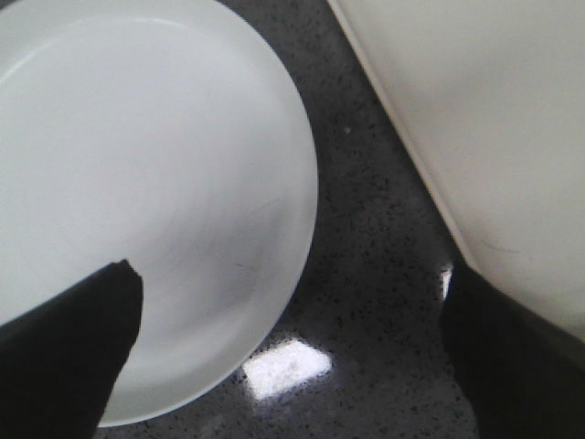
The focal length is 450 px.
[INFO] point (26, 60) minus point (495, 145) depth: 2.9 centimetres.
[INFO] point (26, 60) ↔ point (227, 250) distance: 13.1 centimetres.
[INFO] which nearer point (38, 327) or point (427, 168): Point (38, 327).
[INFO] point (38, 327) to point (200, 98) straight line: 14.5 centimetres.
